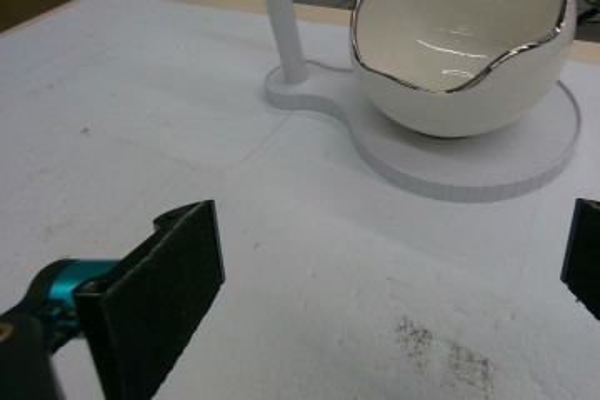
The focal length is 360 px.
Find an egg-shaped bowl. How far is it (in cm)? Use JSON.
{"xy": [457, 60], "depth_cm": 27.7}
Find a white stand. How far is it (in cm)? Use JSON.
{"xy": [489, 167], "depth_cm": 23.6}
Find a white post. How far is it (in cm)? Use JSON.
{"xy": [292, 67], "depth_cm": 30.7}
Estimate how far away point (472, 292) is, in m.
0.20
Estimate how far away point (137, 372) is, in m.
0.06
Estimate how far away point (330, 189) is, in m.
0.25
